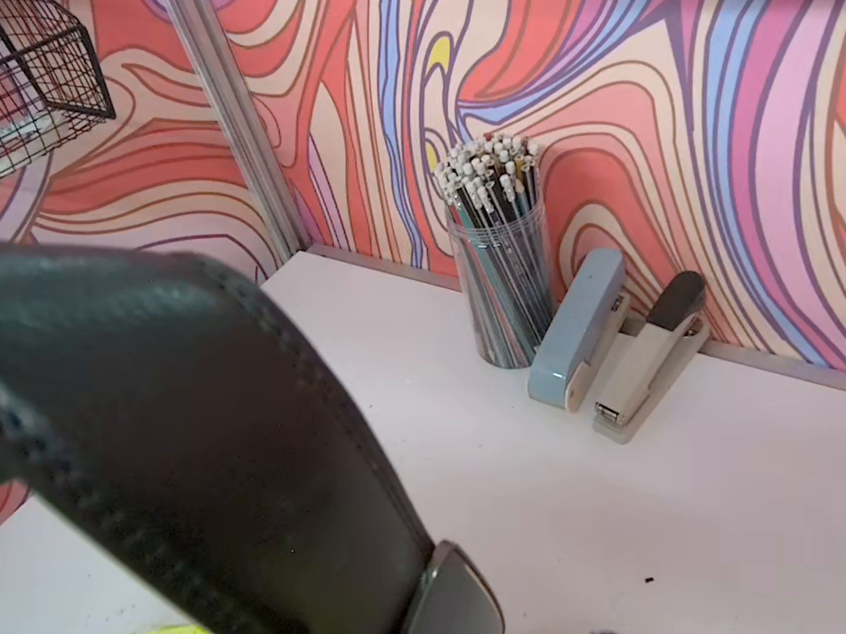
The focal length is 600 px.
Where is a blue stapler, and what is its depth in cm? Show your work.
Position in the image: (571, 356)
Edges: (547, 403), (621, 254)
Size in pixels = √((621 - 547)² + (403 - 254)²) = 166 px
Actual size ≈ 15.0 cm
Distance = focal length × actual size / size in pixels = 600 × 15.0 / 166 = 54.2 cm
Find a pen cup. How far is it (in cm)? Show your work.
Position in the image: (500, 259)
Edges: (467, 297), (549, 282)
Size in pixels = √((549 - 467)² + (297 - 282)²) = 83 px
Actual size ≈ 7.3 cm
Distance = focal length × actual size / size in pixels = 600 × 7.3 / 83 = 52.8 cm
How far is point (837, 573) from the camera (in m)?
0.393
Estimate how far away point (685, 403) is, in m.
0.510
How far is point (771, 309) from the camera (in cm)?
52.2
